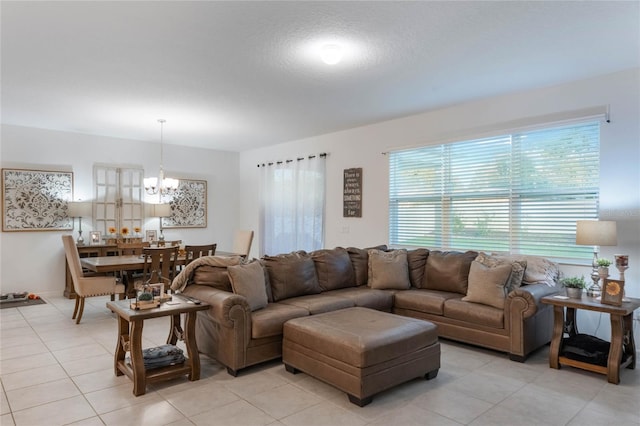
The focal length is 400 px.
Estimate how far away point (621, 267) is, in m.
3.33
